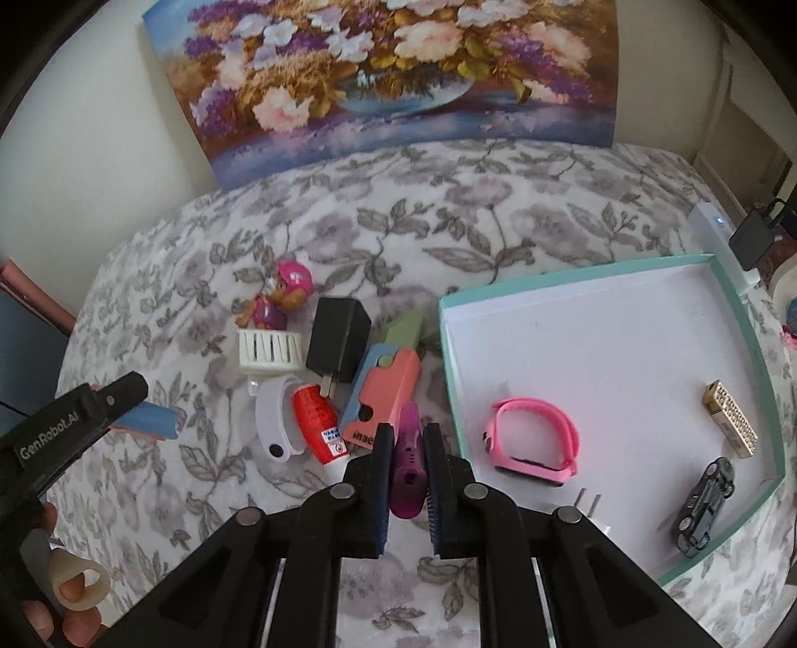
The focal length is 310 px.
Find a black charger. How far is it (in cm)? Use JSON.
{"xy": [337, 339], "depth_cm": 19.6}
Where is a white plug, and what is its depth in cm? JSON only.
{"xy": [592, 509], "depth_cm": 15.3}
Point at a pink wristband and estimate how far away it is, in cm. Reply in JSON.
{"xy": [535, 445], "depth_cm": 17.9}
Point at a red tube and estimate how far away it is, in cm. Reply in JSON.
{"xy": [319, 423], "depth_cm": 19.0}
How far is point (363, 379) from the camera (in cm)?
20.3
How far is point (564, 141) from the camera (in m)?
0.299
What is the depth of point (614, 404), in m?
0.177
